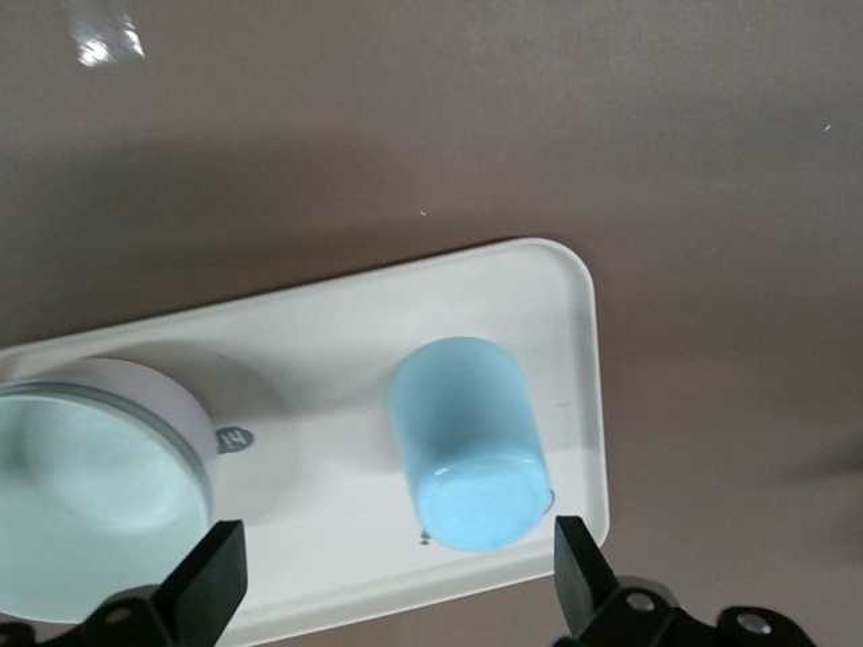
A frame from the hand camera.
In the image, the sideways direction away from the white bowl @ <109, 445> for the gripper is right.
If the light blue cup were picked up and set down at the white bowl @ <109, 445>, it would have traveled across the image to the left.
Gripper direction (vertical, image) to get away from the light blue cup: down.
